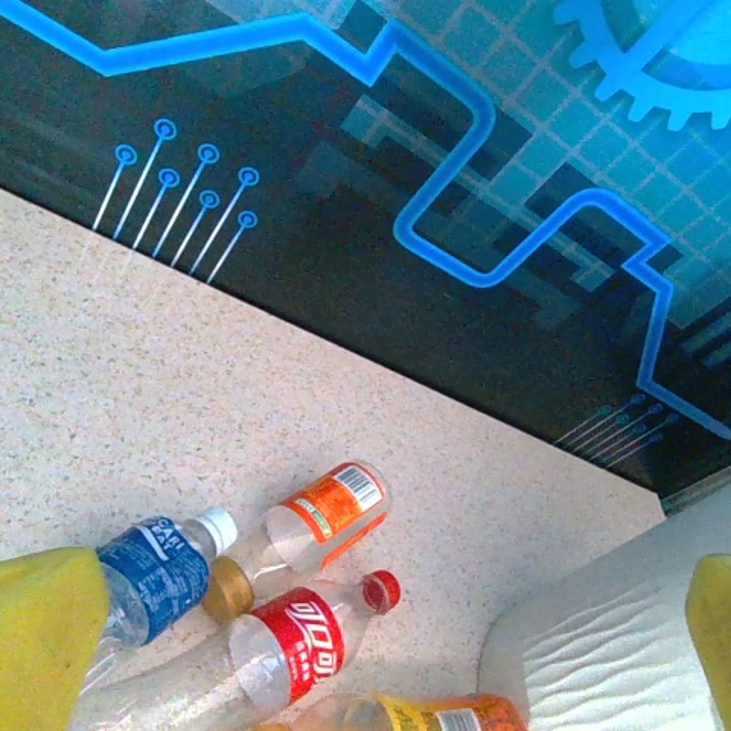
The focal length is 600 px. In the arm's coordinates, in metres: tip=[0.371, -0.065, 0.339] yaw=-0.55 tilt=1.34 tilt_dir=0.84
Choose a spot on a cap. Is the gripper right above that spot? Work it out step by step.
Cap: at (381, 587)
Where the gripper would land: below the image
Offset right in the image ≈ 0.195 m
Offset up in the image ≈ 0.161 m
Image right, in the arm's axes = (cos(yaw), sin(yaw)) = (cos(-0.55), sin(-0.55)) = (0.853, -0.523)
Image up, in the arm's axes = (-sin(yaw), cos(yaw)) = (0.523, 0.853)
Move = offset right * image right + offset up * image up = 0.195 * (0.853, -0.523) + 0.161 * (0.523, 0.853) = (0.251, 0.035) m
New position = tip + move = (0.371, -0.065) + (0.251, 0.035) = (0.622, -0.030) m
Length of the move = sqrt(0.251^2 + 0.035^2) = 0.253 m
Lined up (within 0.02 m)? 0.253 >= 0.02, so no
